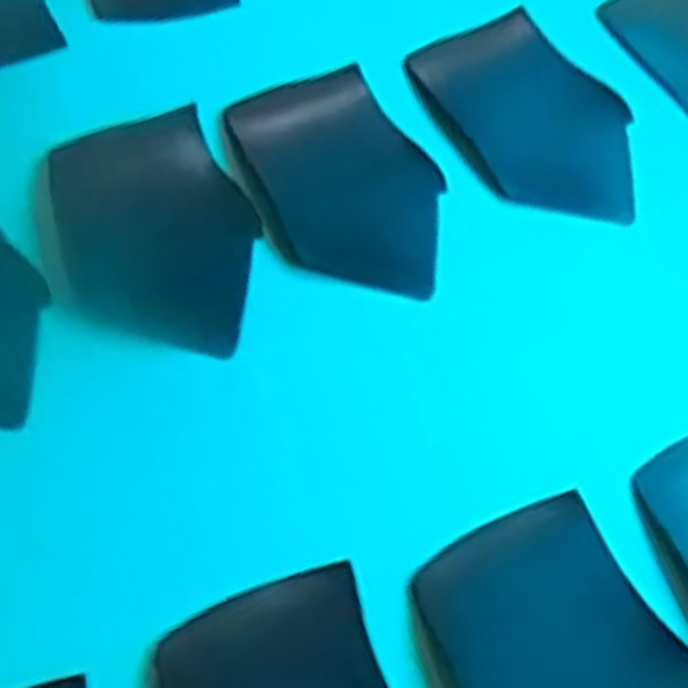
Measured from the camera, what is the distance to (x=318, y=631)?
0.390 m

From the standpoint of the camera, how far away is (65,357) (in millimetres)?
445

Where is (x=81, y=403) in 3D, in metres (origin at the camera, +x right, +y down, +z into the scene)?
(-0.099, 0.022, 0.436)

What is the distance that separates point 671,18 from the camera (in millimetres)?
573

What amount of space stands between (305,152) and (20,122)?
0.131 metres

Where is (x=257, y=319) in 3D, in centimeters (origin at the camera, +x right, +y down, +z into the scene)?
(-3.4, -1.0, 45.8)

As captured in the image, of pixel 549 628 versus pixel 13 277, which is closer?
pixel 549 628

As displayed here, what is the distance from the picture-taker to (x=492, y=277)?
1.580 feet

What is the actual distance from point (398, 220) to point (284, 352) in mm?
78

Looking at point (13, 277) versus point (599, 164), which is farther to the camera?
point (599, 164)

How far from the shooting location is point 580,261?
495 mm

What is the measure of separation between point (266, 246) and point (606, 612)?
186 mm

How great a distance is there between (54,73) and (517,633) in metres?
0.322

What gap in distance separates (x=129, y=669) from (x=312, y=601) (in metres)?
0.063

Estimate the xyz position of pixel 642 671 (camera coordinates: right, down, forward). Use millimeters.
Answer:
(96, 104, 392)

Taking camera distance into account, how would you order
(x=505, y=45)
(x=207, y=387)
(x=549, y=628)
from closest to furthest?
1. (x=549, y=628)
2. (x=207, y=387)
3. (x=505, y=45)

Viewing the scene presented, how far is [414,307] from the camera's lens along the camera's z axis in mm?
471

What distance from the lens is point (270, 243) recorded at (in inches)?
18.47

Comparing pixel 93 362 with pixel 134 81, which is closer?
pixel 93 362

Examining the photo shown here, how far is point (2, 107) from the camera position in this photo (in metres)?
0.517

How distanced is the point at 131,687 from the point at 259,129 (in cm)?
25.4

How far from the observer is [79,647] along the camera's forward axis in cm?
38.3

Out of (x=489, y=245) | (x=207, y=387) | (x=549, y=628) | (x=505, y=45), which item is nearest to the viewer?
(x=549, y=628)
